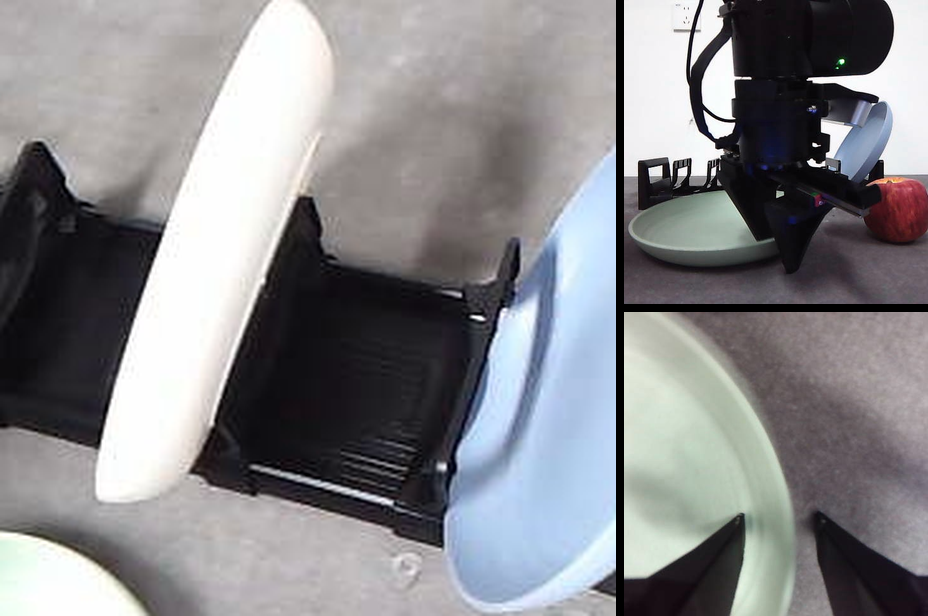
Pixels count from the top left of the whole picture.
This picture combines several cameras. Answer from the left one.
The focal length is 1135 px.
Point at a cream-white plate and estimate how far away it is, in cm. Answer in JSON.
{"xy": [223, 251], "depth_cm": 34.1}
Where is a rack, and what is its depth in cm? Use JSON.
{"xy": [11, 288], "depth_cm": 53.1}
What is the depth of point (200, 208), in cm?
33.3
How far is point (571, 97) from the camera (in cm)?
55.5
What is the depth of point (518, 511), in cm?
44.4
